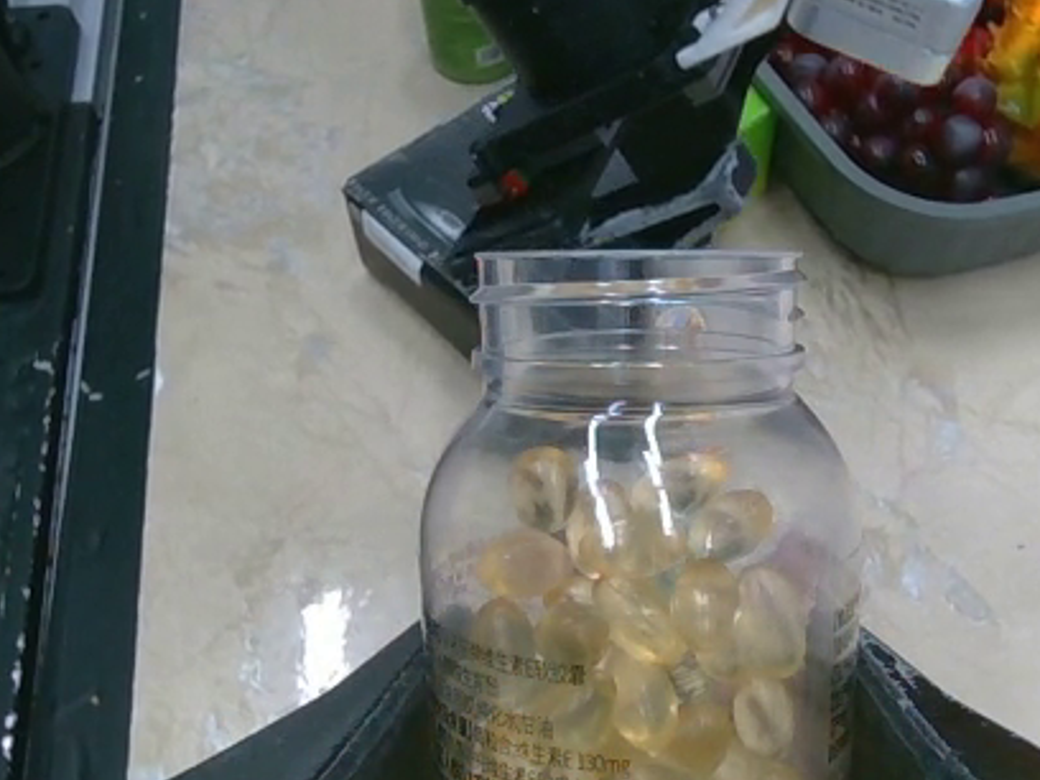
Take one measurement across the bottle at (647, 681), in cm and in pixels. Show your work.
True span ≈ 4.6 cm
Edge pixels: (432, 681), (847, 681)
Span in pixels = 847 - 432 = 415 px
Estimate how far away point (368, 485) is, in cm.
42.4
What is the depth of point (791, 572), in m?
0.103
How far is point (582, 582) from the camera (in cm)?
9.8
